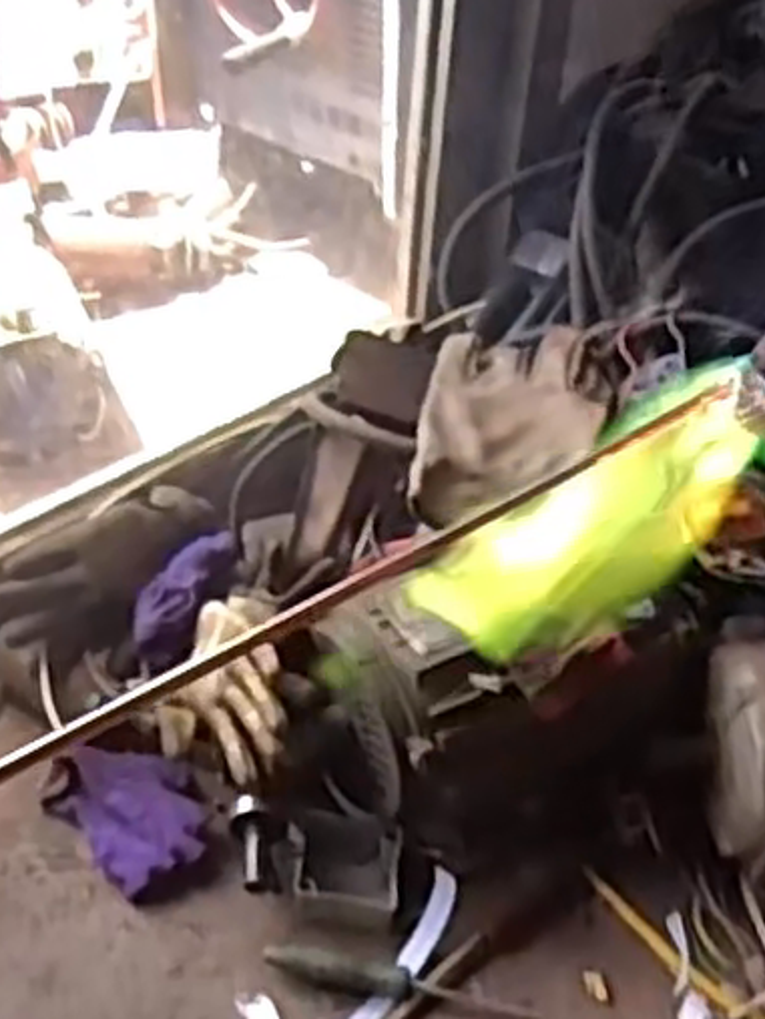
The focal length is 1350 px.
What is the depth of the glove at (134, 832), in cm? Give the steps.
Edges: (78, 747), (186, 865)
Physical size ≈ 12.4 cm
Size in pixels = √((186 - 78)² + (865 - 747)²) = 160 px
Depth = focal length · physical size / size in pixels = 1350 · 12.4 / 160 = 104.6 cm
